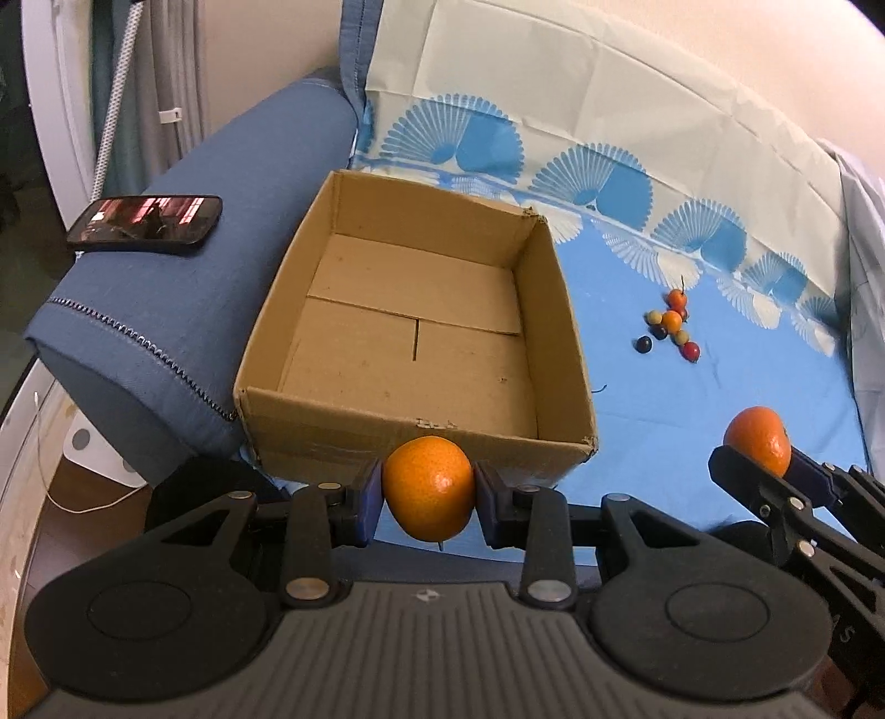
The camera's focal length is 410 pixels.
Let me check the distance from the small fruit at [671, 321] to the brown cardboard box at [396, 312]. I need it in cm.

Approximately 45 centimeters

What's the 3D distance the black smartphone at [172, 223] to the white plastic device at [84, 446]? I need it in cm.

Approximately 75 centimeters

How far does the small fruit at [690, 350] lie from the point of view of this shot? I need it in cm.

Approximately 57 centimeters

